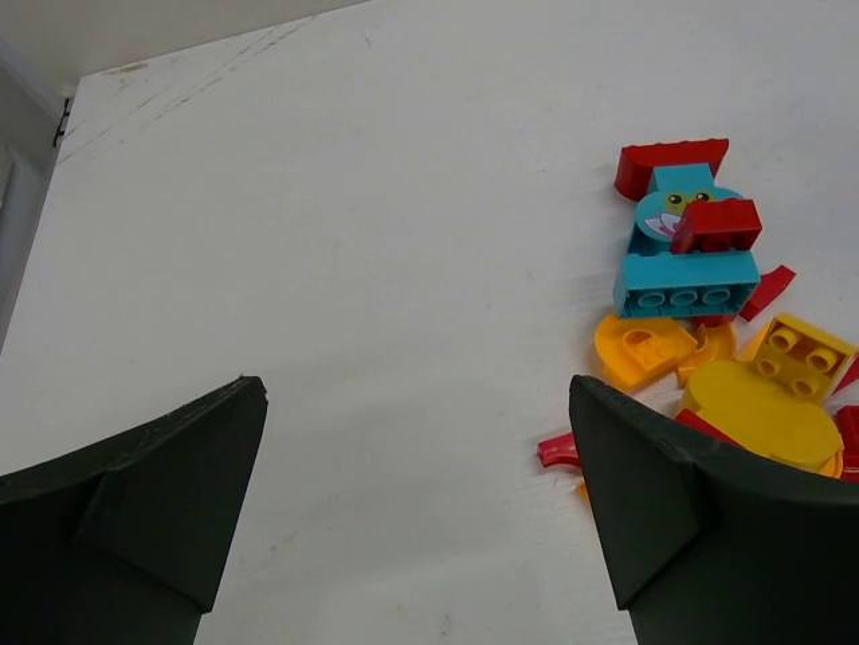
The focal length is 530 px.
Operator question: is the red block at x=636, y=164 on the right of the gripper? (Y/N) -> Y
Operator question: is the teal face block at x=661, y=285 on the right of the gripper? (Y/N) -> Y
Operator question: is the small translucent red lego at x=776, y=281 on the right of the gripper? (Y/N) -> Y
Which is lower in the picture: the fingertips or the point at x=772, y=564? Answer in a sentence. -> In the picture, the point at x=772, y=564 appears lower than the fingertips.
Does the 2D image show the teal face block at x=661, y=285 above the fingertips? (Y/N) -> Y.
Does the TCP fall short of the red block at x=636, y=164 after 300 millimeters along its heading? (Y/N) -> N
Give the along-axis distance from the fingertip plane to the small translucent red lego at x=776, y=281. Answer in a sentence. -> Ignoring sideways offset, the small translucent red lego at x=776, y=281 is ahead of the fingertips along the tool axis by 118 millimeters.
